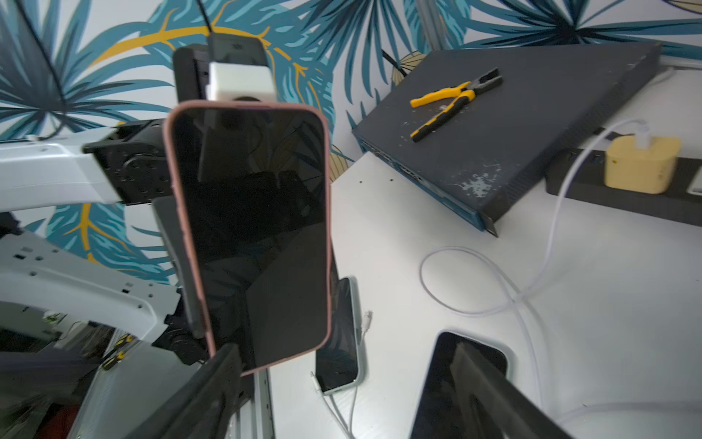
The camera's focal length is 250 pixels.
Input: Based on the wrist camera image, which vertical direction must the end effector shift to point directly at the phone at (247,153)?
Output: Move the hand up.
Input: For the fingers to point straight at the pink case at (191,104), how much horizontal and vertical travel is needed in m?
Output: Shift it 0.065 m left and 0.081 m up.
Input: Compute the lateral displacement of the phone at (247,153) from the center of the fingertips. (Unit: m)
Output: Looks like 0.047 m left.
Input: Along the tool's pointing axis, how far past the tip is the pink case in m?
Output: 0.047 m forward.
